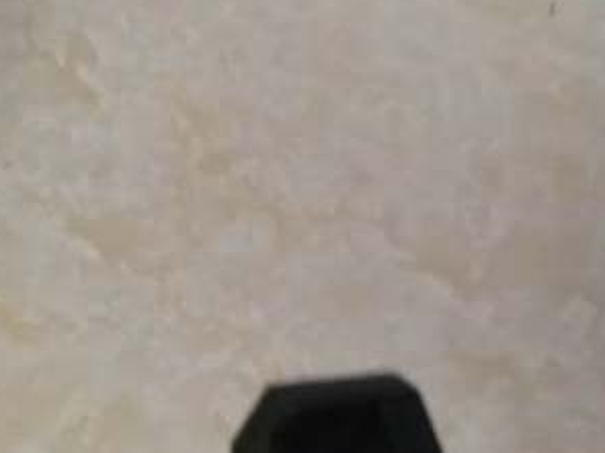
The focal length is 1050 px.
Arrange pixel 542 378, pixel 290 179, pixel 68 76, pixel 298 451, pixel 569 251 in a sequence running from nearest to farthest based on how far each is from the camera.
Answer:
1. pixel 298 451
2. pixel 542 378
3. pixel 569 251
4. pixel 290 179
5. pixel 68 76

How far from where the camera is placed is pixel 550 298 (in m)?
0.408

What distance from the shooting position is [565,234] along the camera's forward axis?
42.2 centimetres

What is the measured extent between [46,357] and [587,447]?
21.4 cm

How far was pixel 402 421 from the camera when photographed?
0.157 metres

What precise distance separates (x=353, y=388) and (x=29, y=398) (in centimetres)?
27.4

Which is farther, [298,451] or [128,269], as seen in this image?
[128,269]

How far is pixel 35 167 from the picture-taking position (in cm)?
46.3

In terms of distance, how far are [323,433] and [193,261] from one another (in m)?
0.275

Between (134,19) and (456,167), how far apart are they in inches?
6.99

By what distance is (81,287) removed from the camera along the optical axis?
1.404 feet

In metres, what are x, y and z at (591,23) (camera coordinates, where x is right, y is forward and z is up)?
(0.137, 0.481, 0.097)

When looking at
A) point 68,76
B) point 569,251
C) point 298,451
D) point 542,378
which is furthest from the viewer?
point 68,76

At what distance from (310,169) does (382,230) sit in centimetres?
4.4

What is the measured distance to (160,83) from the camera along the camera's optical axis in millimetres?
483

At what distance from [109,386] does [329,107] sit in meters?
0.158

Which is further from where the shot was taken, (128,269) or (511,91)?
(511,91)

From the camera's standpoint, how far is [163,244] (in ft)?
1.430

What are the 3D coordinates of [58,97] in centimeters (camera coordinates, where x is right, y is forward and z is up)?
(-11.4, 48.4, 6.1)

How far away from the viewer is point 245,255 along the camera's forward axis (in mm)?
430

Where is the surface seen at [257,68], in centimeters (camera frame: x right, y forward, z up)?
(-2.1, 48.2, 7.3)

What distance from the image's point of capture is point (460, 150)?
17.64 inches

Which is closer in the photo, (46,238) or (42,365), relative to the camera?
(42,365)
